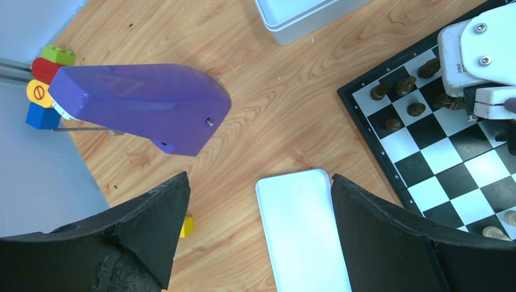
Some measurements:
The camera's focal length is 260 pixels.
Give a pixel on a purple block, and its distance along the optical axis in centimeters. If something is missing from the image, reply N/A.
(140, 103), 24.7 cm

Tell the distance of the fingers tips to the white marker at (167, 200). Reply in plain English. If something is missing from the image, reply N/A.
N/A

